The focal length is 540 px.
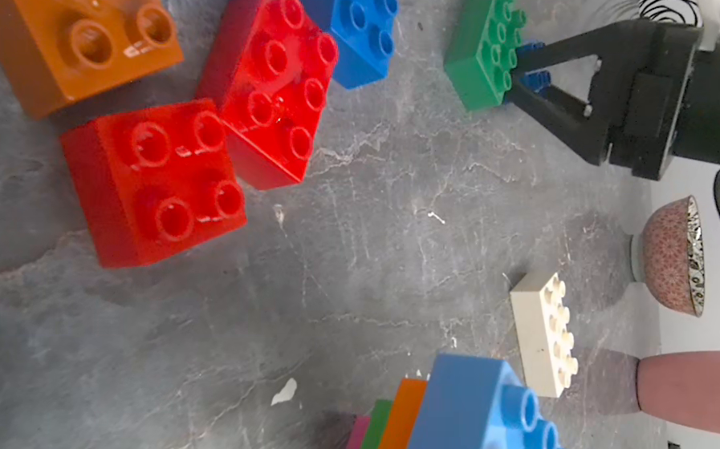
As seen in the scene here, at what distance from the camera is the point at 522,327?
0.318m

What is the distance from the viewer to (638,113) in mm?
249

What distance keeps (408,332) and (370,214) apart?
53 millimetres

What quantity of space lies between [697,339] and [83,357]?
75.7 centimetres

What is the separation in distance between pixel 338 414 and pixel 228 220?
0.089m

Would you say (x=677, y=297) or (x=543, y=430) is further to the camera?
(x=677, y=297)

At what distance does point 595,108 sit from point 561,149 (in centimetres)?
14.7

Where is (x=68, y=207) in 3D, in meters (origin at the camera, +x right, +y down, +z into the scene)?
(-0.067, -0.004, 0.126)

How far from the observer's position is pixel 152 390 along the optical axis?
0.456ft

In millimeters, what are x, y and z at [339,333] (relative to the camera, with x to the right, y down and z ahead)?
(-7, 38, 197)

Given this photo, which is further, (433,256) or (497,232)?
(497,232)

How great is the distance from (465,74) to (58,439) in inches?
8.89

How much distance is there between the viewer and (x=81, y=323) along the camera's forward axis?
0.415ft

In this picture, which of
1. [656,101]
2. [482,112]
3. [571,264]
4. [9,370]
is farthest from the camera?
[571,264]

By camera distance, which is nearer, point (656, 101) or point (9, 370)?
point (9, 370)

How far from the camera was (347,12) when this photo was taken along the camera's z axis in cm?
17.9

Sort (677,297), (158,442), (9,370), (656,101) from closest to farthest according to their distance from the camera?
(9,370)
(158,442)
(656,101)
(677,297)

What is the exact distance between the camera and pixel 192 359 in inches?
5.84

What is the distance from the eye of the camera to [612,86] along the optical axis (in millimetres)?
259

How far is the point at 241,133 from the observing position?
5.67 inches

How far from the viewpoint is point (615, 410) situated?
1.575 feet

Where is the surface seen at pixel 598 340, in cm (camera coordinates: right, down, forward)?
(20.5, 9.3, 45.6)

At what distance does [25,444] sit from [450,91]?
22.8 cm
